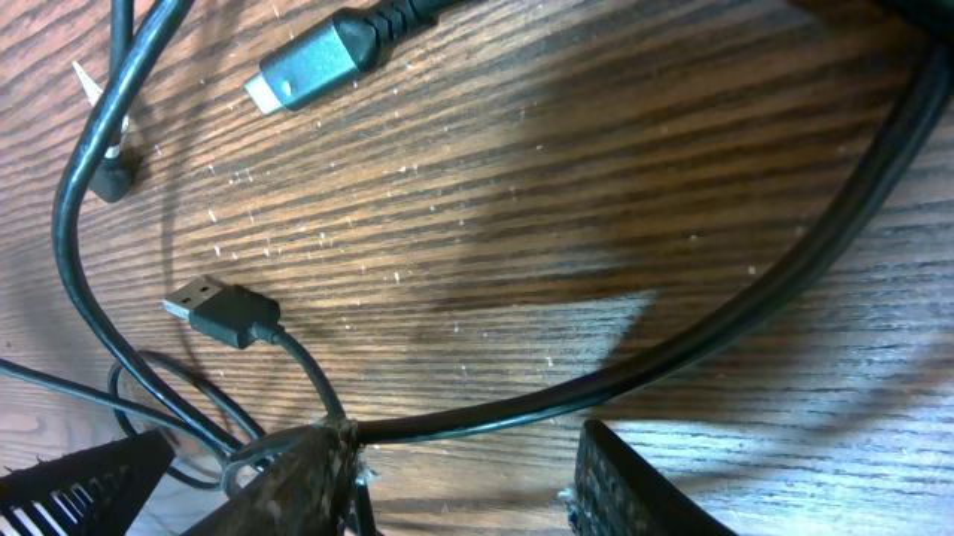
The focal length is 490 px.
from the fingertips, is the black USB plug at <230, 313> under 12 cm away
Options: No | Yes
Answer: Yes
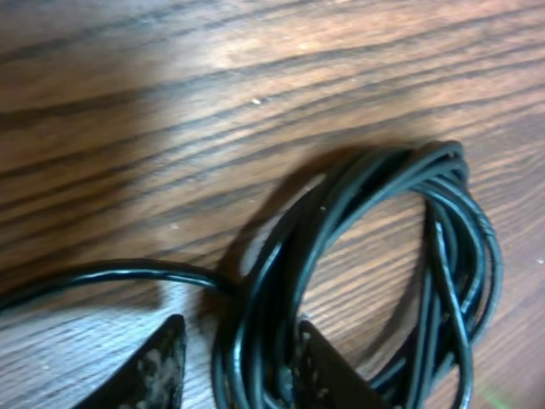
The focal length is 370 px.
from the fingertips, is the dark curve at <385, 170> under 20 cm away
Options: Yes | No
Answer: Yes
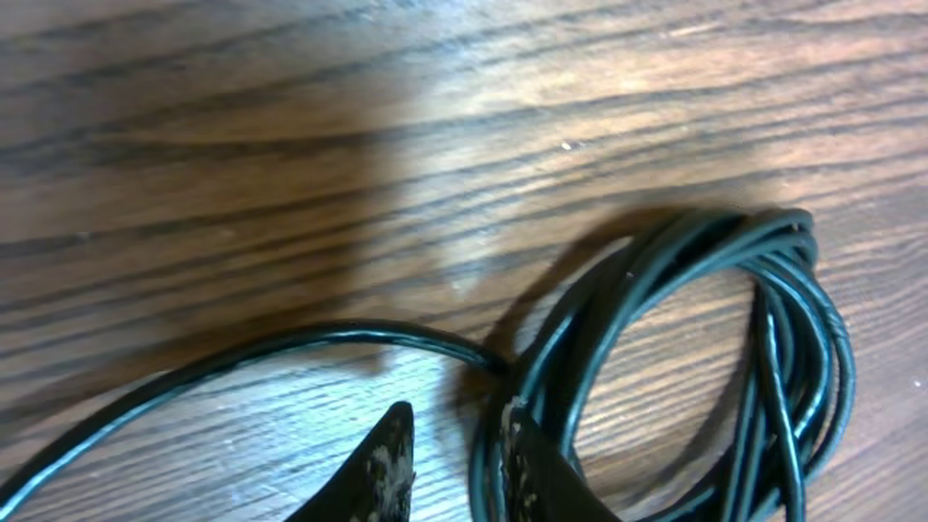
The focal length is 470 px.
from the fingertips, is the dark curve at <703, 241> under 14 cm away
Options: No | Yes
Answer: Yes
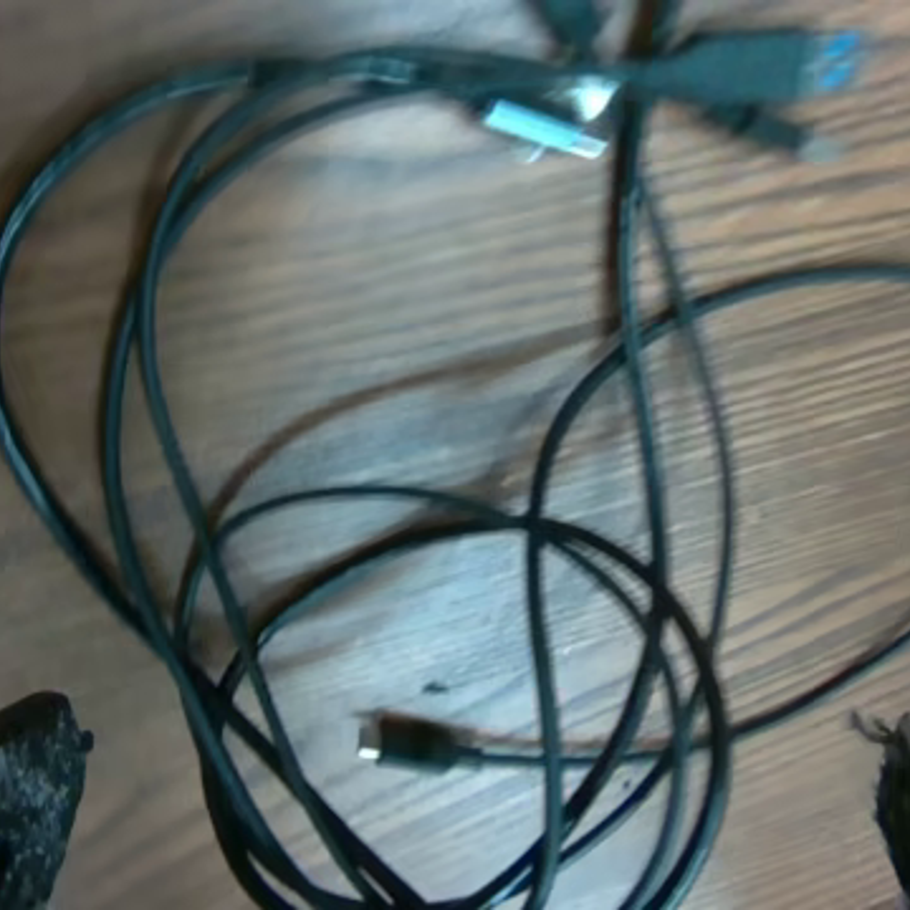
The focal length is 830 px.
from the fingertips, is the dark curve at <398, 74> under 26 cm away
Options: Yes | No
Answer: Yes
